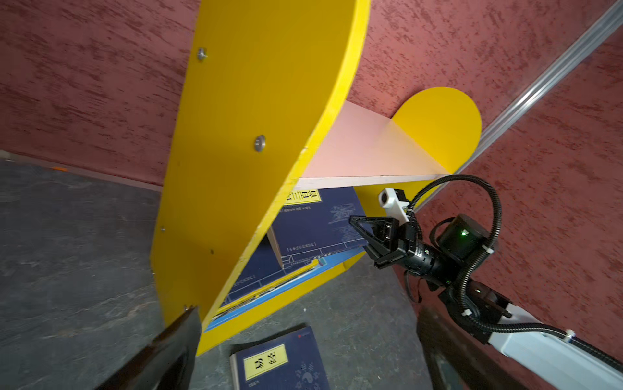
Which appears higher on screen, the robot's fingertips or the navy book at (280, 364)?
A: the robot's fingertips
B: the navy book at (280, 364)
A
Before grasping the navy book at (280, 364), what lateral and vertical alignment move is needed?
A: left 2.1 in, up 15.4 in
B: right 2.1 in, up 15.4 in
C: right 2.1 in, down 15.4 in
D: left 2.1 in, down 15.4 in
D
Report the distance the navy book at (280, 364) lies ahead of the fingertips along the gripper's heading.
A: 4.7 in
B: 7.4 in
B
